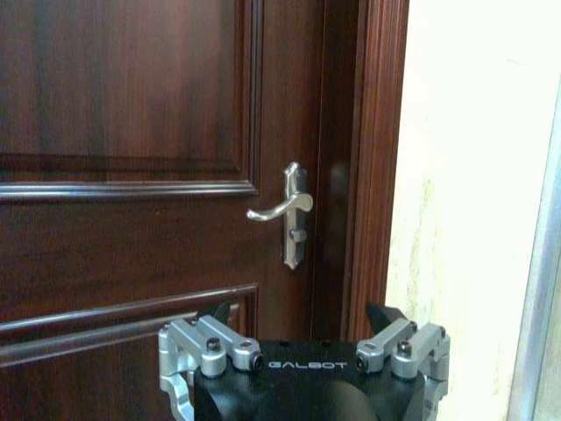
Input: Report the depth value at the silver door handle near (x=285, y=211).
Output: 49.3 cm
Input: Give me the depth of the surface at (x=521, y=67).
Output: 62.3 cm
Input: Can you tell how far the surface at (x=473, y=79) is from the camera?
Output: 56.9 cm
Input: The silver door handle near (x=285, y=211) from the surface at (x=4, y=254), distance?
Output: 39.9 cm
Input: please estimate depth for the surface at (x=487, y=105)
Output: 59.6 cm
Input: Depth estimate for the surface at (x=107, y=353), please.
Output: 45.5 cm
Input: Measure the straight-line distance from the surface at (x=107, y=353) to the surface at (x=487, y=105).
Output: 79.8 cm
